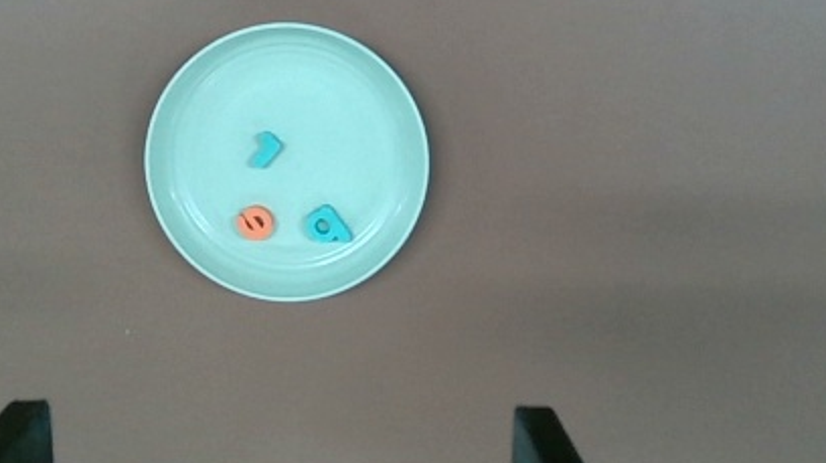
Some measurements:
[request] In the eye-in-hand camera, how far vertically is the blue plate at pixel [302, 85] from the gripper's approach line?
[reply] The blue plate at pixel [302, 85] is 0.051 m up.
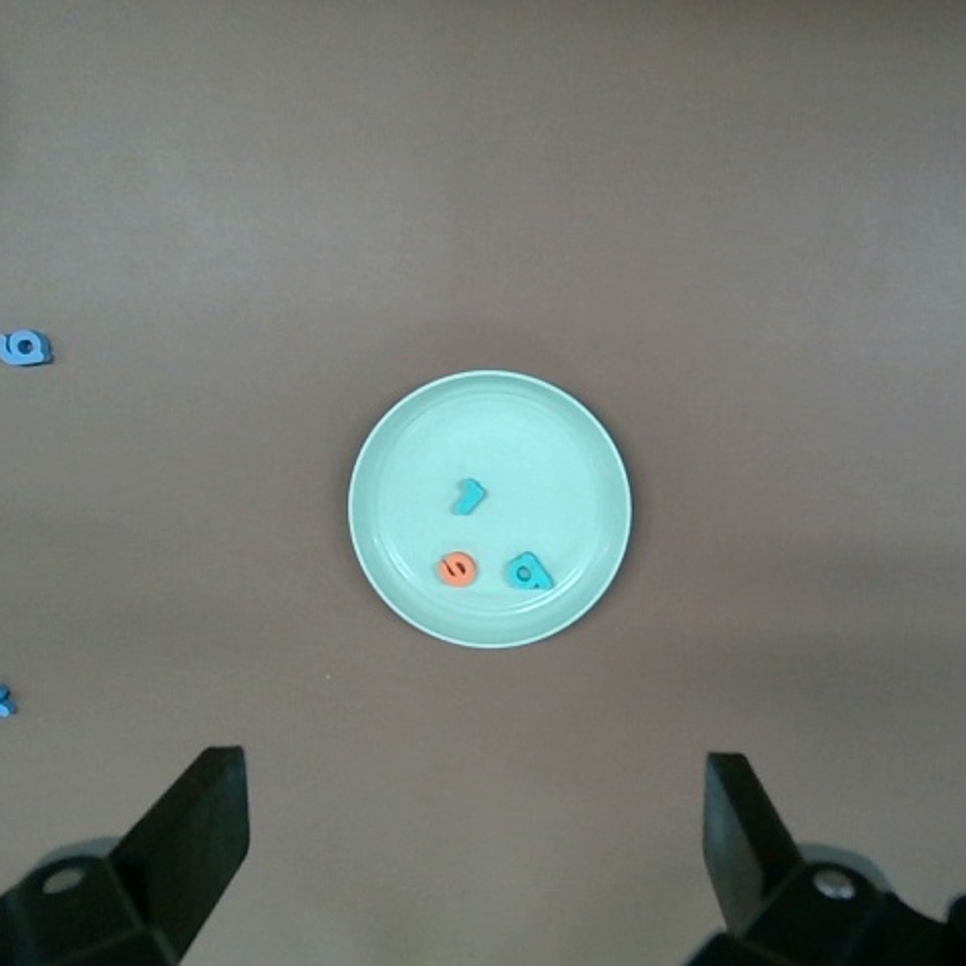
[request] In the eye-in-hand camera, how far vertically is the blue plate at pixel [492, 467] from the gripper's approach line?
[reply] The blue plate is 0.026 m up.
